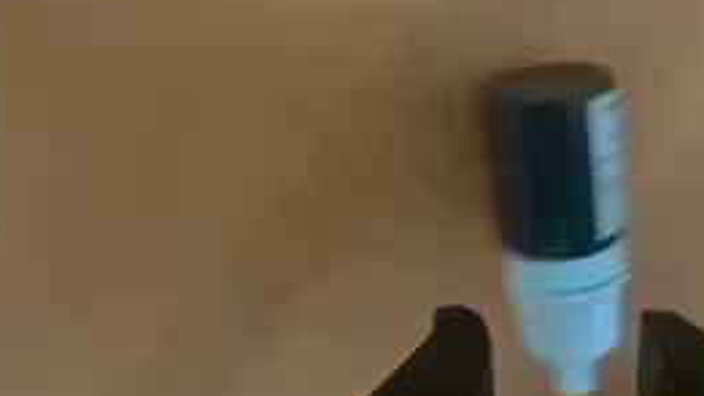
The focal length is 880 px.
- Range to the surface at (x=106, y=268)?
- 0.122 meters
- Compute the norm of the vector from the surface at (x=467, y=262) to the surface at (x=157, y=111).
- 0.048 meters
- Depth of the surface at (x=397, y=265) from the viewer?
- 0.129 meters
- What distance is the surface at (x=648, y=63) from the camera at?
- 0.126 meters
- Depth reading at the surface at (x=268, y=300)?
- 0.127 meters
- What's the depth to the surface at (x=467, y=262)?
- 0.130 meters
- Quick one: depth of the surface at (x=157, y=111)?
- 0.117 meters
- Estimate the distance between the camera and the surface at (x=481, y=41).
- 0.121 meters
